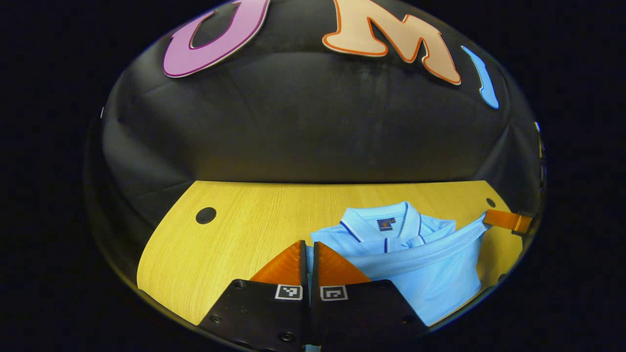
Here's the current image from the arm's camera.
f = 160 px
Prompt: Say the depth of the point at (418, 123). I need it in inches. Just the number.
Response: 9.4

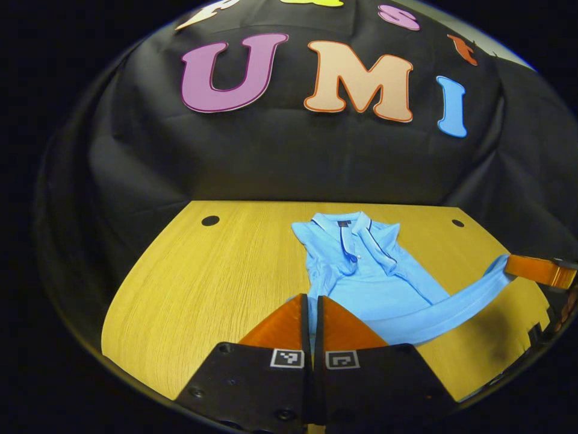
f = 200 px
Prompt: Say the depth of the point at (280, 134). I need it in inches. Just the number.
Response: 18.7

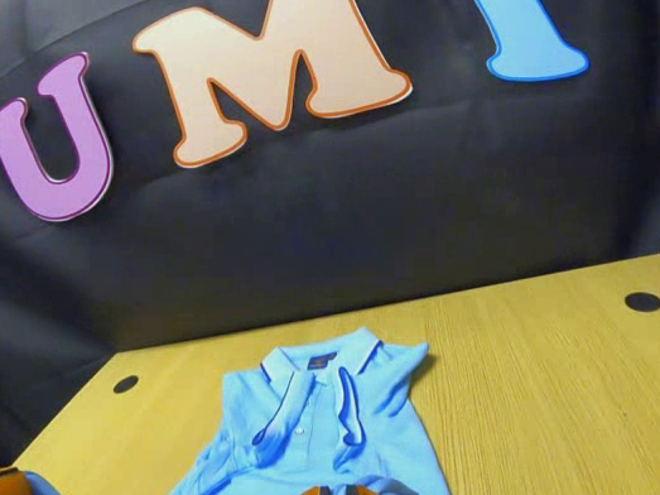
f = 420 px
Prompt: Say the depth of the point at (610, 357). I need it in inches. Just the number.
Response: 14.1

